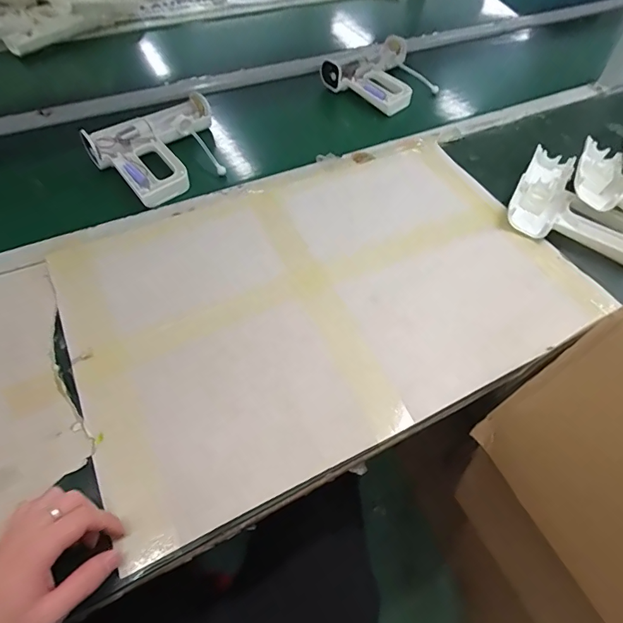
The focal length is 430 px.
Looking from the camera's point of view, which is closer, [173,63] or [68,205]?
[68,205]

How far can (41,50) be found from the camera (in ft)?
3.281

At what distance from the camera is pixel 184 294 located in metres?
0.552

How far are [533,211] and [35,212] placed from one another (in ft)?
2.389

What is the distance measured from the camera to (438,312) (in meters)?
0.557

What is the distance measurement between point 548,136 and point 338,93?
424 millimetres

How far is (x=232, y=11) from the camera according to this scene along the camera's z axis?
1.317 meters

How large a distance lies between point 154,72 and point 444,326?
121.3cm

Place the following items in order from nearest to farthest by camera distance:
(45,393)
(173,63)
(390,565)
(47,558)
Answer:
(47,558) < (45,393) < (390,565) < (173,63)

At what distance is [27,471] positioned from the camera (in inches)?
16.55

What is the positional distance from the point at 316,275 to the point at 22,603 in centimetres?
42.5

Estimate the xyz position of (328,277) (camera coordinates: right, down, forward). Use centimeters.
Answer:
(2.3, -4.5, 57.2)

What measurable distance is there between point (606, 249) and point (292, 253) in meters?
0.444

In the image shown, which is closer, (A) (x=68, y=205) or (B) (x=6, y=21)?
(A) (x=68, y=205)

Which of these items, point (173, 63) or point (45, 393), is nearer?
point (45, 393)

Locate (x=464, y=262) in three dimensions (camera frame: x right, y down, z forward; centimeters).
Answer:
(21.8, -7.0, 61.8)

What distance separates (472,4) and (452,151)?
1157 mm

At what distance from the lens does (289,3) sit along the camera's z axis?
1.401 metres

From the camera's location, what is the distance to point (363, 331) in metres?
0.534

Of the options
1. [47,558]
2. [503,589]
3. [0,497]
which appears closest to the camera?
[47,558]

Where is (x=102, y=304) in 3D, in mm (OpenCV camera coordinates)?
(-256, -8, 531)

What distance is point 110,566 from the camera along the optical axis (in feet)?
1.182

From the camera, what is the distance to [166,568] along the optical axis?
0.376m
